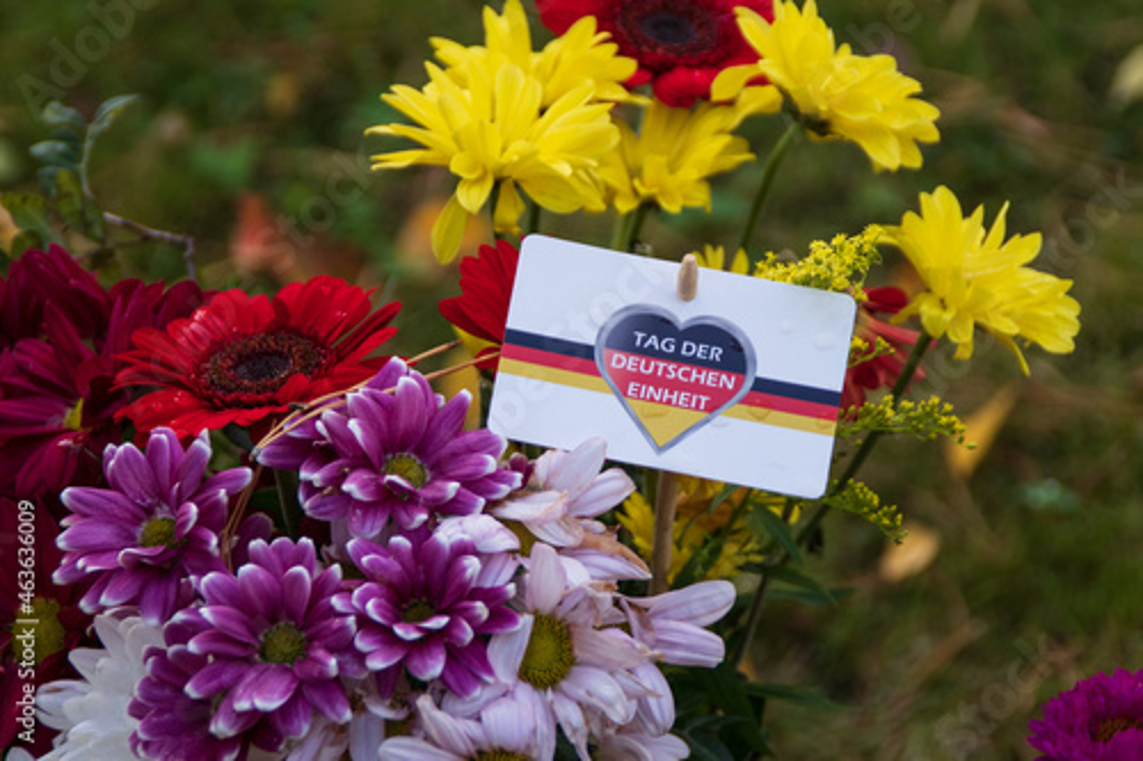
At full length, the white card measures close to 8.5 cm.
Physically, the purple chrysanthemum seen at [394, 458] is about 6.3 cm in length.
The longest visible dimension of the red gerbera flower seen at [254, 355] is 7.8 cm.
In this image, the depth of the red gerbera flower seen at [254, 355] is roughly 47.7 cm.
